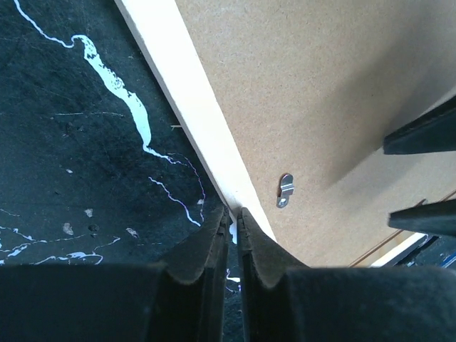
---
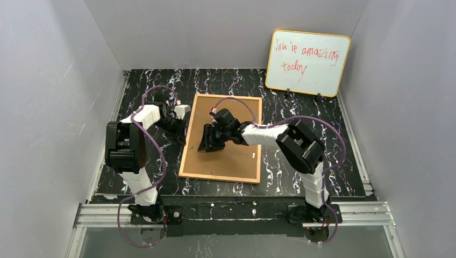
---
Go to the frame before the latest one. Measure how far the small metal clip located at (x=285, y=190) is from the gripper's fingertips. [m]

0.037 meters

